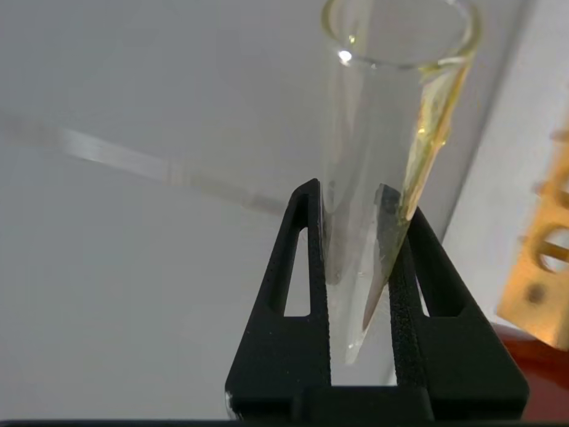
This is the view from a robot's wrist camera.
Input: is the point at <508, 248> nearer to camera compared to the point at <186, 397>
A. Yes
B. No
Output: A
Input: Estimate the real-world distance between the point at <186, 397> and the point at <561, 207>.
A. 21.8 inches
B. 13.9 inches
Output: B
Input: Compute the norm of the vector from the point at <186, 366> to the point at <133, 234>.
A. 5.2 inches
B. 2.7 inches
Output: A
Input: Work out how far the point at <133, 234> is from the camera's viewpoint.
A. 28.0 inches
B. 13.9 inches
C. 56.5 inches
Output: B
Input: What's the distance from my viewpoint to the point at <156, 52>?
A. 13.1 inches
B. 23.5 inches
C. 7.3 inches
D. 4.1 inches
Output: A
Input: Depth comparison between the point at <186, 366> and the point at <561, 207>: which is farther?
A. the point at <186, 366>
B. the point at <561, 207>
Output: A
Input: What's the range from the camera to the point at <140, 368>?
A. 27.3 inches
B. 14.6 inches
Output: B
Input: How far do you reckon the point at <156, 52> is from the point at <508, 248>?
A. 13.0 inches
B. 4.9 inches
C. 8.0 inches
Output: A
